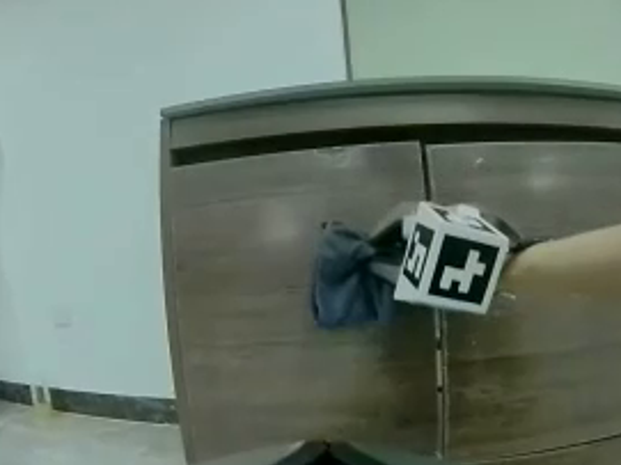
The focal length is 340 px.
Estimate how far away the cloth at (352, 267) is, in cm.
43.2
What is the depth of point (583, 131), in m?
0.408
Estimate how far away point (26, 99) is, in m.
1.124
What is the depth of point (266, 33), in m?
1.007
